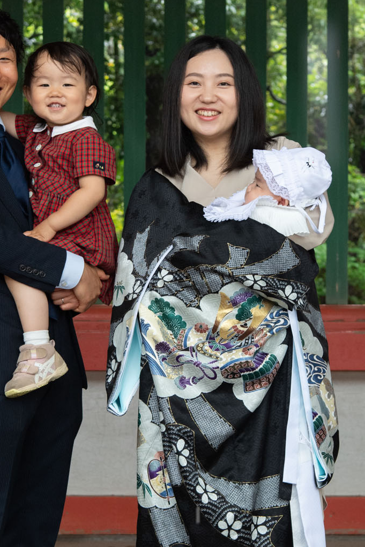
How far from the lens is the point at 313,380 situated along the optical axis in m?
2.34

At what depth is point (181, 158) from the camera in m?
2.45

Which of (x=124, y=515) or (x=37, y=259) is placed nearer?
(x=37, y=259)

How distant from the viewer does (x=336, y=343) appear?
435 cm

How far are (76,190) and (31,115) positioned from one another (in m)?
0.35

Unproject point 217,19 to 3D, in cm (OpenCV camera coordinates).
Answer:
(15, -108, 453)

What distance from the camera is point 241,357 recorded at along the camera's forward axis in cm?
229

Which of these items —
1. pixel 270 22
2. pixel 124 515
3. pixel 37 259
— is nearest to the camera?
pixel 37 259

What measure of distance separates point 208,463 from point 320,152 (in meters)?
0.74

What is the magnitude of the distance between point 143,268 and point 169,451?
42 centimetres

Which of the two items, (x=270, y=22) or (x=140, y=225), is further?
(x=270, y=22)

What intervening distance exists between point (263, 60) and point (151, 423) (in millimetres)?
2642

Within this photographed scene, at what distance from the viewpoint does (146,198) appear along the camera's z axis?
2.43 metres

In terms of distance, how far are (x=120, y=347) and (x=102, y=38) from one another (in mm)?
2488

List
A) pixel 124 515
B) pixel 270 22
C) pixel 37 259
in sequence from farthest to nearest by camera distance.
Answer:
pixel 270 22
pixel 124 515
pixel 37 259

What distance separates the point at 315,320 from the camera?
241cm

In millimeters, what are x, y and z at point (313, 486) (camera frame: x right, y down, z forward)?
(298, 483, 2307)

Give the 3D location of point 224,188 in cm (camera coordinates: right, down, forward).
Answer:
(10, -20, 244)

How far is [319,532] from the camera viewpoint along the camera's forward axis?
2.32 metres

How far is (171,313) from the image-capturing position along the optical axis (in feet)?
7.66

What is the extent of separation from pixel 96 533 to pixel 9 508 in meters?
1.97

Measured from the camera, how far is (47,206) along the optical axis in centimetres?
247
